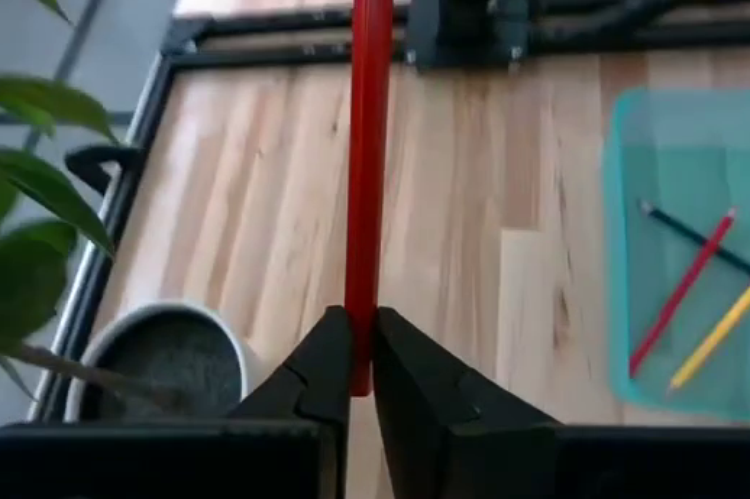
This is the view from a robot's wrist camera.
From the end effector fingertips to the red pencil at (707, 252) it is 41.0 cm.
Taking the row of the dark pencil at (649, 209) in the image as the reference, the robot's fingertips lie below it.
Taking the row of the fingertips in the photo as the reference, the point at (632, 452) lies below it.
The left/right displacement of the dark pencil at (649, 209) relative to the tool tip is 27.1 cm right.
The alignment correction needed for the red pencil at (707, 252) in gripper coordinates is 30.4 cm right and 7.7 cm down.
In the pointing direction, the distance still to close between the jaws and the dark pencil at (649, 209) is 29.8 cm.
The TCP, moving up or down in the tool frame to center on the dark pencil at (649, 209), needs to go 4.9 cm down.
